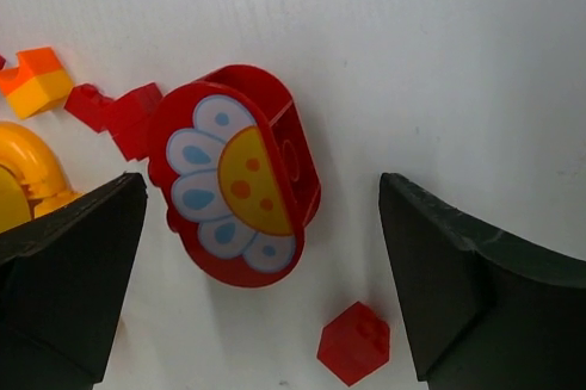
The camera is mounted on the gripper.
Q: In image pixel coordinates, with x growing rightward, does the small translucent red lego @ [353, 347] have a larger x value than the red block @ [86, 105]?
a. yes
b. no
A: a
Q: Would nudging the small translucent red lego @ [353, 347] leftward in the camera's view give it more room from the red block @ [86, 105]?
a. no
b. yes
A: a
